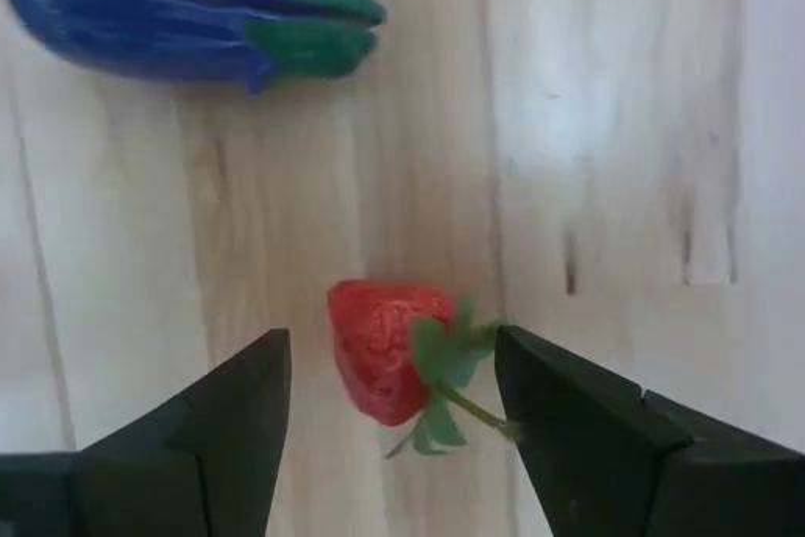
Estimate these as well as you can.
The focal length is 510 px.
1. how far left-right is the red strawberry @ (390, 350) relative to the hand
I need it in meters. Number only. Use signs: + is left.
0.002
